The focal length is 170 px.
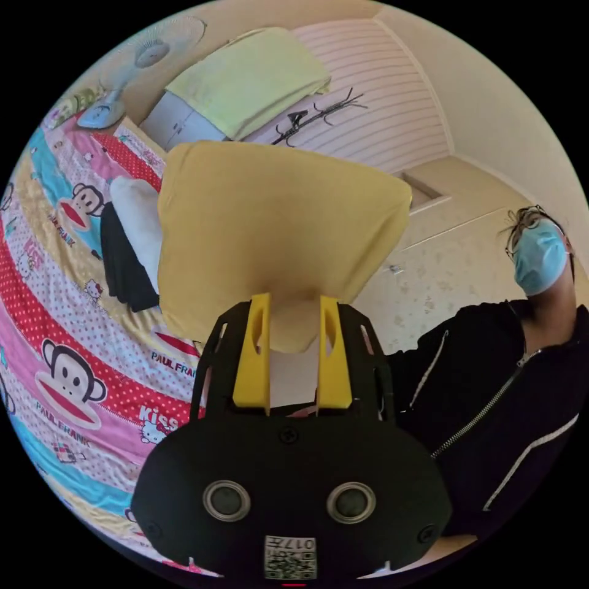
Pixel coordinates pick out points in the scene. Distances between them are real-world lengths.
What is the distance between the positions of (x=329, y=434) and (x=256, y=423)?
25 millimetres

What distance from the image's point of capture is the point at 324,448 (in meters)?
0.042

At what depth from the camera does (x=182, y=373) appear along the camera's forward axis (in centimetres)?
44.1

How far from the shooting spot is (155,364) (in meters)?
0.383

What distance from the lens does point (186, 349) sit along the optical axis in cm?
48.9

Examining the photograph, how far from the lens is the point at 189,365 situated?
474 millimetres

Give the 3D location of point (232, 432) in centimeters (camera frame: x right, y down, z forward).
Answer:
(-2.2, 4.4, 4.5)

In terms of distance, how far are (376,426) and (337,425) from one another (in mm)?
14

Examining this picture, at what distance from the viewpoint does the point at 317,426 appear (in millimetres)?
48

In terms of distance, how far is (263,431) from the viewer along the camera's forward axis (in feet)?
0.151

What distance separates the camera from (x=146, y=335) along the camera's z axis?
0.395 metres

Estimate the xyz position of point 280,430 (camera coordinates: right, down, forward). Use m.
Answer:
(-0.006, 0.042, 0.047)

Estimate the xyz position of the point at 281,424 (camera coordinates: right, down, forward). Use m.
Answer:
(-0.006, 0.041, 0.048)

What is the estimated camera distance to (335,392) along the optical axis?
6.5 centimetres
